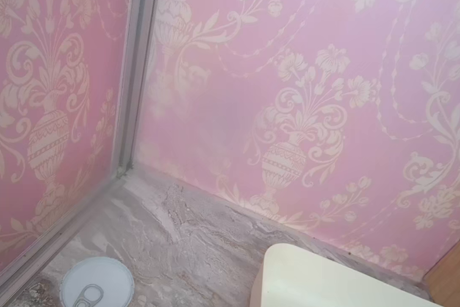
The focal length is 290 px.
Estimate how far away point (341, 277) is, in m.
0.43
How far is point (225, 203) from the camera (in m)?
0.61
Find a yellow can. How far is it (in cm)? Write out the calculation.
Location: (98, 283)
Edges: (61, 306), (128, 306)
Size in pixels = 128 - 61 = 67 px
Real size ≈ 6.5 cm
Distance from the camera = focal length * real size / size in pixels = 290 * 6.5 / 67 = 28.1 cm
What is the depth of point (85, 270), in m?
0.32
